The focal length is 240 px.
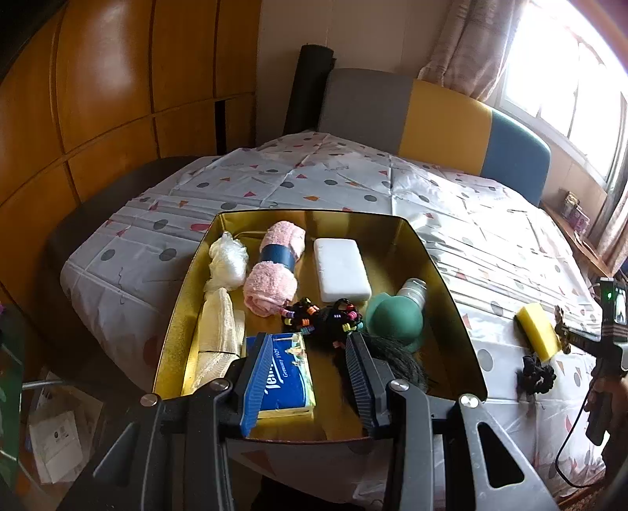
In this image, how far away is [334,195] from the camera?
0.468 metres

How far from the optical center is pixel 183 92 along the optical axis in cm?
68.0

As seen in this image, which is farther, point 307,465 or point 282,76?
point 282,76

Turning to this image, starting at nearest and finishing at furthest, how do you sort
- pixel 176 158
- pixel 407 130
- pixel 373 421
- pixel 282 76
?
pixel 373 421, pixel 176 158, pixel 407 130, pixel 282 76

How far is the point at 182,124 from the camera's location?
772 mm

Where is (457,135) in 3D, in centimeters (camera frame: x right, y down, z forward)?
(61.6, -57.5, 74.0)

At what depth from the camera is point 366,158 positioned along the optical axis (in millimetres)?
648

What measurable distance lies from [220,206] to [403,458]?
0.450 meters

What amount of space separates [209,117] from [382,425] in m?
1.249

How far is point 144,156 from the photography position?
0.666 metres

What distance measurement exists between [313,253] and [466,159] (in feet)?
2.993

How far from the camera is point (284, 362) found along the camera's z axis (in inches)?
7.63

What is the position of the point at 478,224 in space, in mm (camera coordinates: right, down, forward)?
(439, -129, 503)

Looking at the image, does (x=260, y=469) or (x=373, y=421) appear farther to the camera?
(x=260, y=469)

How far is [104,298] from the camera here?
24.8cm

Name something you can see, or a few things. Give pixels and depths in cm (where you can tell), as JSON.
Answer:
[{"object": "white sponge", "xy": [341, 269], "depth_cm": 28.3}, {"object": "blue tissue pack", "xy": [289, 377], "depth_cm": 18.4}, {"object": "black scrunchie", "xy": [535, 375]}, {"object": "pink rolled towel", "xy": [273, 271], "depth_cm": 25.0}, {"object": "gold tin tray", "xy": [439, 271]}, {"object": "green ball", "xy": [394, 322], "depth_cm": 22.4}]

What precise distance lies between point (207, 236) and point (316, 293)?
0.499ft

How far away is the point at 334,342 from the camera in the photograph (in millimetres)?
224
